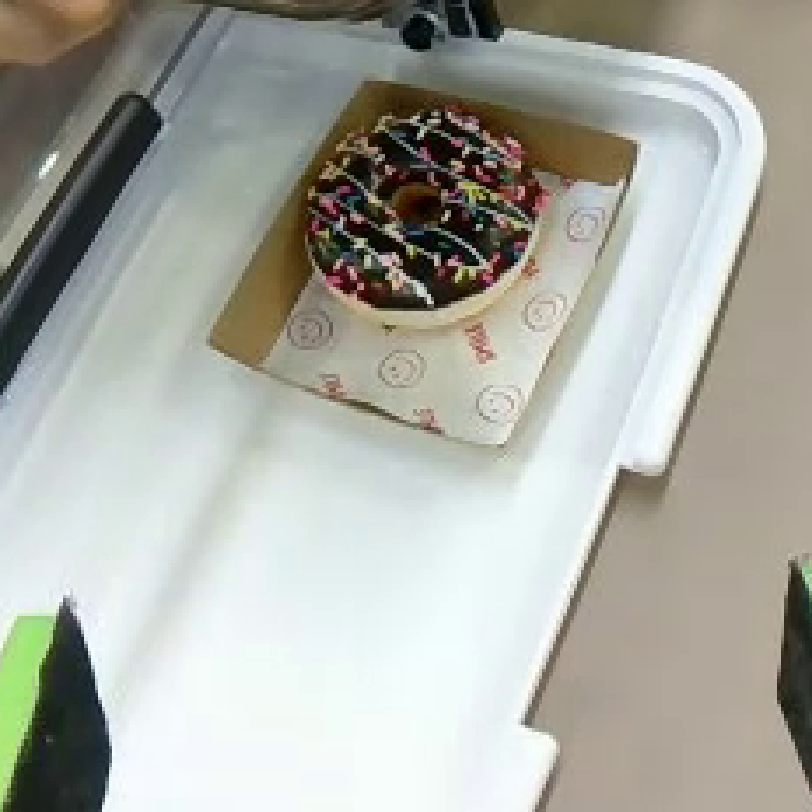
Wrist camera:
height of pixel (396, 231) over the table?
around 0.041 metres

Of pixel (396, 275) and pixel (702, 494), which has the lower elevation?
pixel (702, 494)

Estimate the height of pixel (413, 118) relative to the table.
around 0.043 metres

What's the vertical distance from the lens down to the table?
around 0.446 metres

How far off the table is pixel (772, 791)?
around 0.000 metres

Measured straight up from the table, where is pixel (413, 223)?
around 0.041 metres

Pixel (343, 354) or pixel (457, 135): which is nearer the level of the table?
pixel (343, 354)

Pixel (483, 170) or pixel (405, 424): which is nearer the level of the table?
pixel (405, 424)

